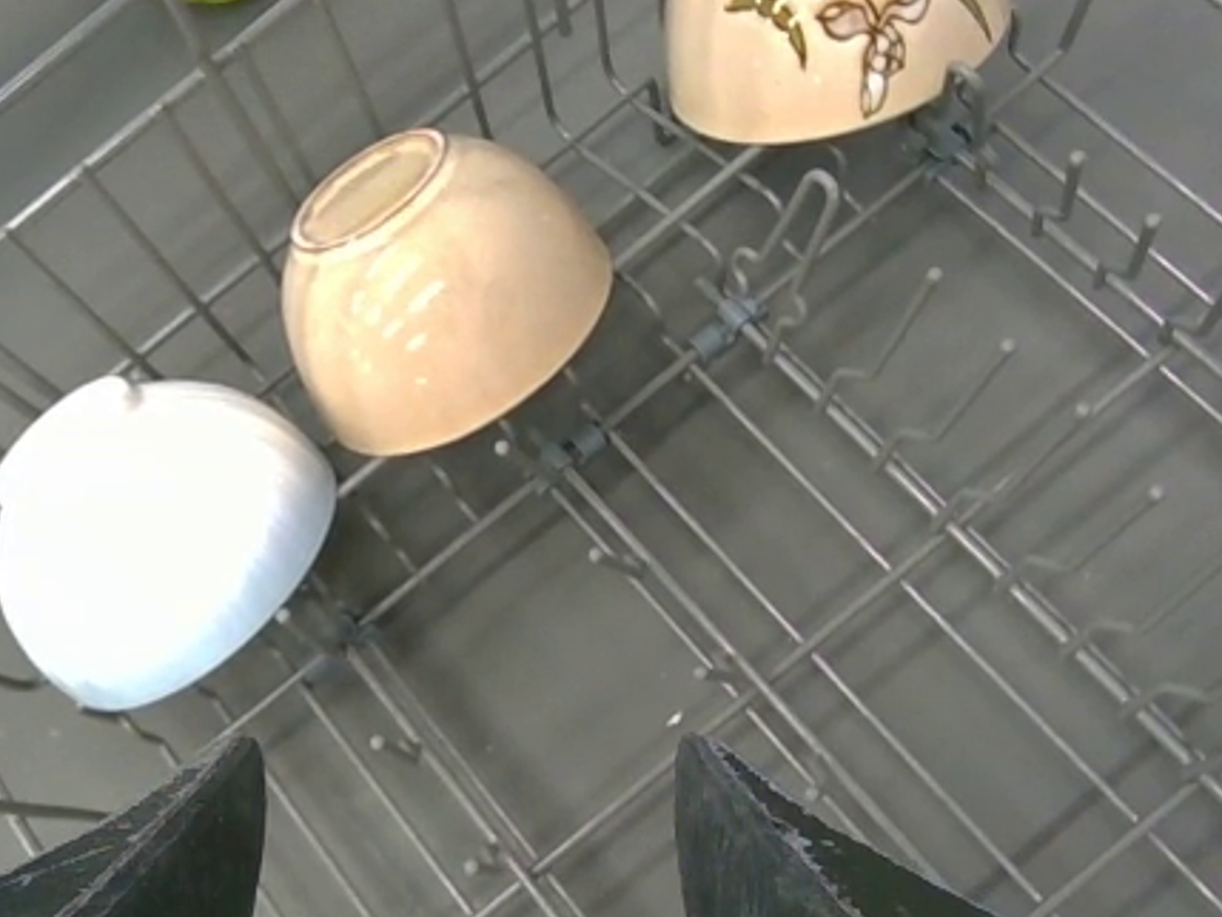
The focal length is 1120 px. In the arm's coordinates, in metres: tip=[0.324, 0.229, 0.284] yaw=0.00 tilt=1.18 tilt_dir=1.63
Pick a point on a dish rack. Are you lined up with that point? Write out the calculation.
Dish rack: pixel (961, 479)
Spot straight below the gripper: (581, 887)
Error right in the image ~ 0.144 m
Error up in the image ~ 0.145 m
Image right, in the arm's axes = (cos(yaw), sin(yaw)) = (cos(0.00), sin(0.00)) = (1.000, 0.000)
Image up, in the arm's axes = (-sin(yaw), cos(yaw)) = (0.000, 1.000)
Move = error right * image right + error up * image up = 0.144 * (1.000, 0.000) + 0.145 * (0.000, 1.000) = (0.144, 0.145) m
New position = tip + move = (0.324, 0.229) + (0.144, 0.145) = (0.468, 0.374) m
Length of the move = sqrt(0.144**2 + 0.145**2) = 0.204 m
Lined up (within 0.02 m)? 0.204 >= 0.02, so no
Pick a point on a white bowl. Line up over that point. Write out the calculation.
White bowl: pixel (169, 508)
Spot straight below the gripper: (581, 887)
Error right in the image ~ -0.112 m
Error up in the image ~ 0.101 m
Image right, in the arm's axes = (cos(yaw), sin(yaw)) = (cos(0.00), sin(0.00)) = (1.000, 0.000)
Image up, in the arm's axes = (-sin(yaw), cos(yaw)) = (0.000, 1.000)
Move = error right * image right + error up * image up = -0.112 * (1.000, 0.000) + 0.101 * (0.000, 1.000) = (-0.112, 0.101) m
New position = tip + move = (0.324, 0.229) + (-0.112, 0.101) = (0.212, 0.330) m
Length of the move = sqrt((-0.112)**2 + 0.101**2) = 0.151 m
Lined up before moving (within 0.02 m)? 0.151 >= 0.02, so no
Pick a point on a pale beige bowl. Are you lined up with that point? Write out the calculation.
Pale beige bowl: pixel (448, 280)
Spot straight below the gripper: (581, 887)
Error right in the image ~ -0.029 m
Error up in the image ~ 0.169 m
Image right, in the arm's axes = (cos(yaw), sin(yaw)) = (cos(0.00), sin(0.00)) = (1.000, 0.000)
Image up, in the arm's axes = (-sin(yaw), cos(yaw)) = (0.000, 1.000)
Move = error right * image right + error up * image up = -0.029 * (1.000, 0.000) + 0.169 * (0.000, 1.000) = (-0.029, 0.169) m
New position = tip + move = (0.324, 0.229) + (-0.029, 0.169) = (0.295, 0.398) m
Length of the move = sqrt((-0.029)**2 + 0.169**2) = 0.171 m
Lined up (within 0.02 m)? 0.171 >= 0.02, so no
